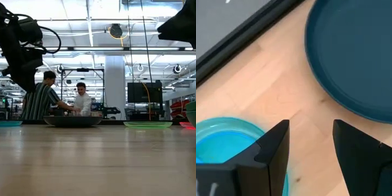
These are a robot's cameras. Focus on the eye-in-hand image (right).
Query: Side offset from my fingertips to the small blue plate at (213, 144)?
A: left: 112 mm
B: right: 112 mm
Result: A
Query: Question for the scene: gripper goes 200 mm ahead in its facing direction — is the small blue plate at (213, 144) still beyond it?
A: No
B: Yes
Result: A
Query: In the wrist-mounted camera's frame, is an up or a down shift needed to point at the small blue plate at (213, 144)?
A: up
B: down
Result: B
